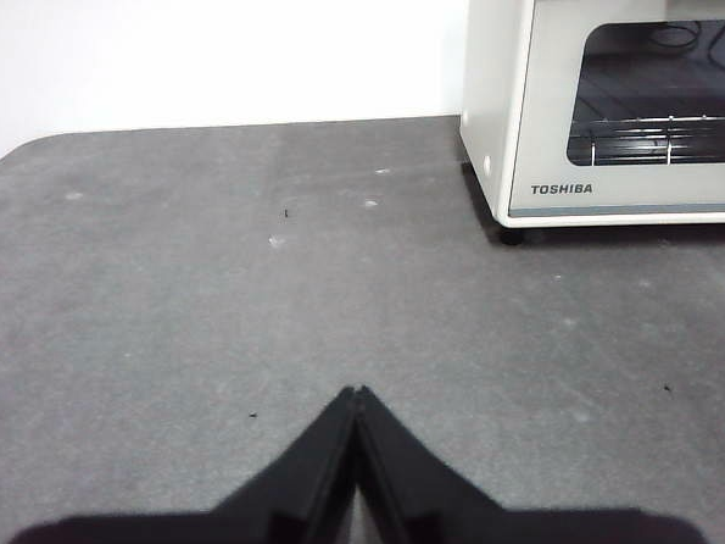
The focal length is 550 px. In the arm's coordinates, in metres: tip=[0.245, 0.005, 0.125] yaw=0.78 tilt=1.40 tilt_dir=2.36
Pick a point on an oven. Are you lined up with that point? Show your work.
Oven: at (530, 122)
Going straight down, the gripper lands: below the image
Error right in the image ≈ 0.110 m
Error up in the image ≈ 0.269 m
Image right, in the arm's axes = (cos(yaw), sin(yaw)) = (cos(0.78), sin(0.78)) = (0.711, 0.703)
Image up, in the arm's axes = (-sin(yaw), cos(yaw)) = (-0.703, 0.711)
Move = error right * image right + error up * image up = 0.110 * (0.711, 0.703) + 0.269 * (-0.703, 0.711) = (-0.111, 0.269) m
New position = tip + move = (0.245, 0.005) + (-0.111, 0.269) = (0.134, 0.274) m
Distance to move = sqrt((-0.111)^2 + 0.269^2) = 0.291 m
Lined up (within 0.02 m)? 0.291 >= 0.02, so no
